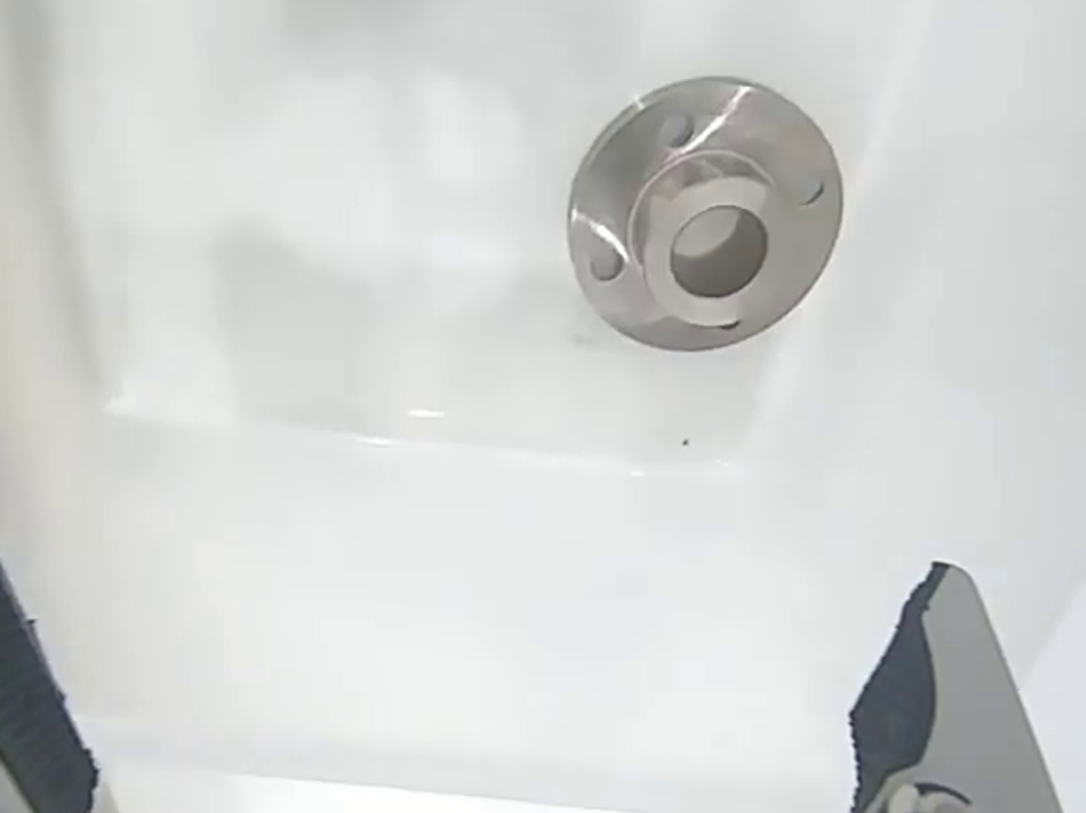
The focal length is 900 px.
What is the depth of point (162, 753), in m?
0.303
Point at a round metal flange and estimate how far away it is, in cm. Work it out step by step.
Location: (702, 217)
Opposite edges: (569, 213), (840, 213)
Apparent size = 840 − 569 = 271 px
Actual size ≈ 5.4 cm
Depth = focal length × actual size ÷ apparent size = 900 × 5.4 ÷ 271 = 17.9 cm
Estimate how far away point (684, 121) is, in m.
0.179
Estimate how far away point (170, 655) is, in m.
0.275
